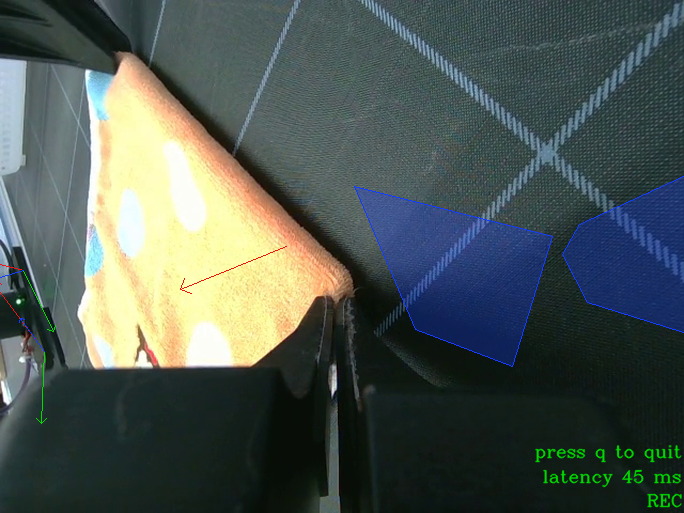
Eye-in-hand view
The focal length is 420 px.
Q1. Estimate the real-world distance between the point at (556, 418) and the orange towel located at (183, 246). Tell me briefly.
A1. Around 21.3 cm, point to point.

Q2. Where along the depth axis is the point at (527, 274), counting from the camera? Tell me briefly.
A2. Roughly 10.7 cm from the viewpoint.

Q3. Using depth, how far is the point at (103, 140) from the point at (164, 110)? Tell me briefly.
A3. approx 9.6 cm

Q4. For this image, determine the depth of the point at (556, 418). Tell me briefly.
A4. Somewhere near 3.2 cm.

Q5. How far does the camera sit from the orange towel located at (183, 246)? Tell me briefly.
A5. About 21.9 cm from the camera.

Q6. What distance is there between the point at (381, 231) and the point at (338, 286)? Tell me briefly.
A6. Straight line: 2.4 cm.

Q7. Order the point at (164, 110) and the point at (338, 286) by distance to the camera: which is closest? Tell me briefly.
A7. The point at (338, 286), by the look of it.

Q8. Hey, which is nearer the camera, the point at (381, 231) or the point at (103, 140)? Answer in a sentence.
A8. The point at (381, 231) is nearer the lens.

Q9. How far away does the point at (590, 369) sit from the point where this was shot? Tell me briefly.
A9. Around 9.9 cm.

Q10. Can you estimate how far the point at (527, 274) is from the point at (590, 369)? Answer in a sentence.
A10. It's about 2.7 cm.

